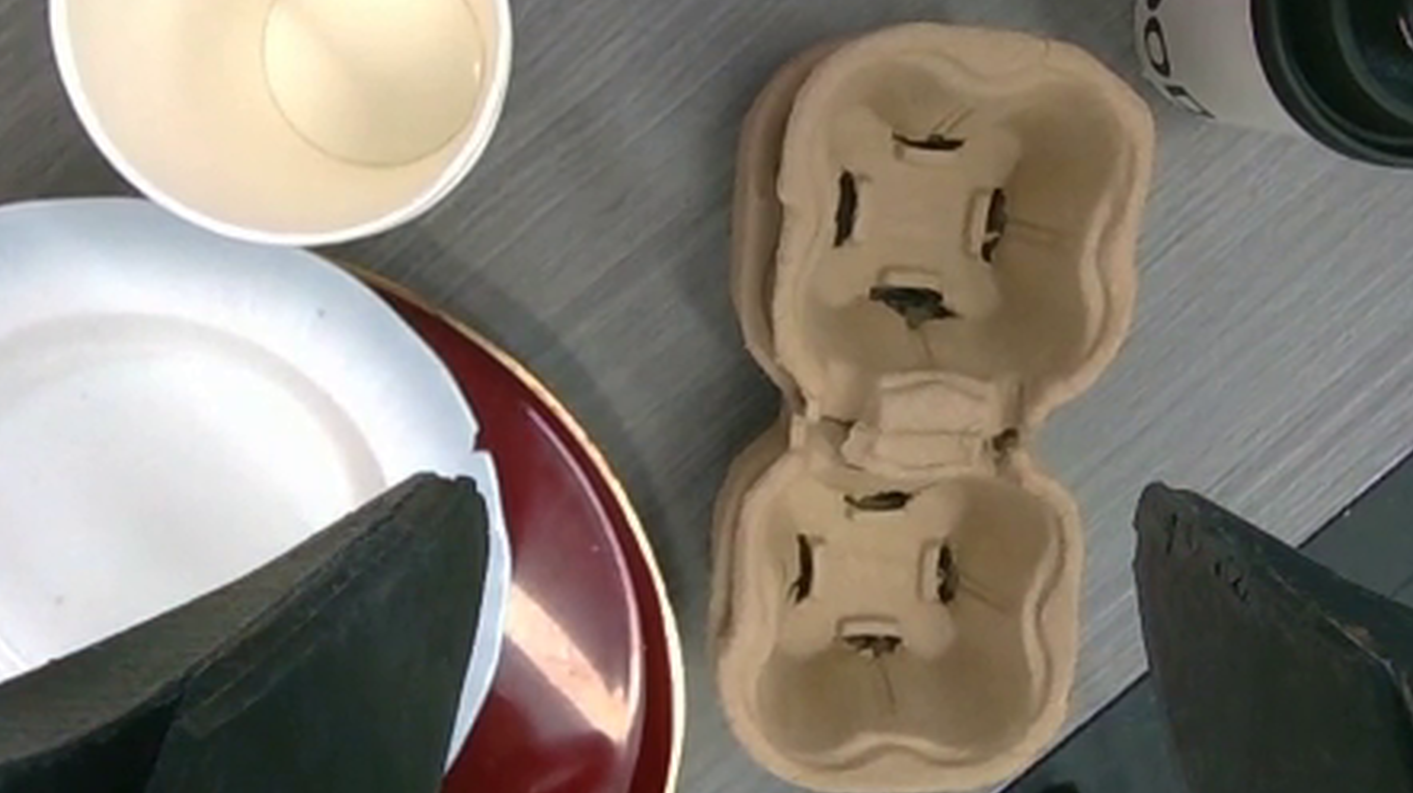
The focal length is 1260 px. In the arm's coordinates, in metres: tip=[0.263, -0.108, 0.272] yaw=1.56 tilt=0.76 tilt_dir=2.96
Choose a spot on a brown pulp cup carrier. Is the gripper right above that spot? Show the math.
Brown pulp cup carrier: at (941, 180)
Where the gripper would land: (688, 297)
Offset right in the picture ≈ 0.073 m
Offset up in the picture ≈ 0.037 m
Picture right, in the arm's axes = (cos(yaw), sin(yaw)) = (cos(1.56), sin(1.56)) = (0.011, 1.000)
Picture up, in the arm's axes = (-sin(yaw), cos(yaw)) = (-1.000, 0.011)
Move = offset right · picture right + offset up · picture up = 0.073 · (0.011, 1.000) + 0.037 · (-1.000, 0.011) = (-0.036, 0.073) m
Goal = tip + move = (0.263, -0.108) + (-0.036, 0.073) = (0.227, -0.035) m
Distance to move = √((-0.036)² + 0.073²) = 0.081 m
Lined up (within 0.02 m)? 0.081 ≥ 0.02, so no
